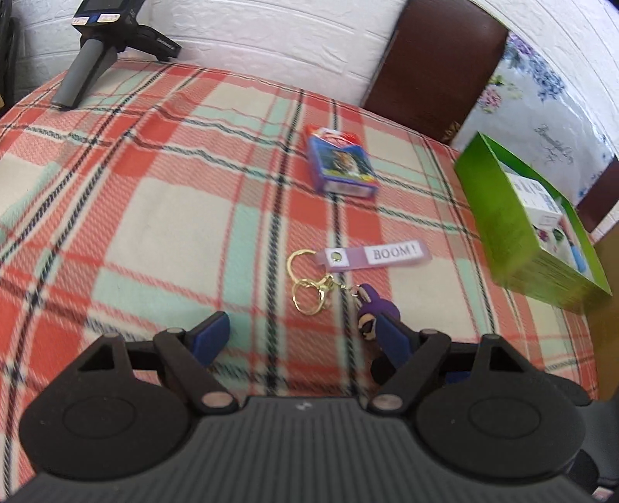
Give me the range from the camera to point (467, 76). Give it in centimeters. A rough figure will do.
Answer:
34cm
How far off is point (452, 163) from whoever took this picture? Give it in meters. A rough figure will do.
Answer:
0.38m
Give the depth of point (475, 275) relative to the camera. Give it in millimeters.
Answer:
244mm
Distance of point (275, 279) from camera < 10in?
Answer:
yes
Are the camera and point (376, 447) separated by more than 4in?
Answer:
no
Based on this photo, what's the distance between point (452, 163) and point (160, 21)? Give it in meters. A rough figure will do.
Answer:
0.51m
